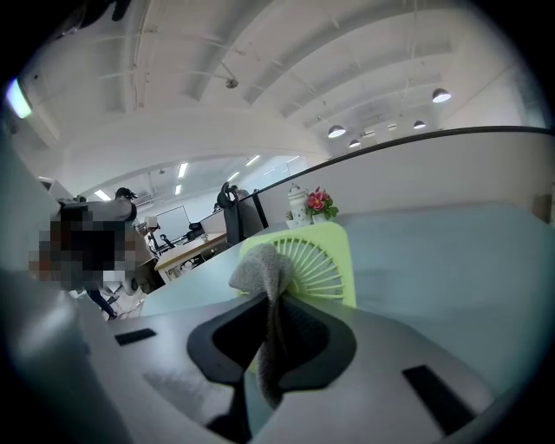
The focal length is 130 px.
The estimated depth of pixel x=325, y=132 from the camera is 461.0 cm.
From where the picture was taken, the cloth @ x=258, y=277 is about 10.8 cm away.
In this image, the depth of pixel x=176, y=187 is roughly 405.4 cm.
Seen from the camera, pixel x=232, y=232 lies further off than pixel x=368, y=268 by about 75.9 cm.
Compared with pixel x=230, y=291, pixel x=286, y=205 is farther from the lens by 47.4 cm.
The depth of pixel x=169, y=254 is 124.1 cm.
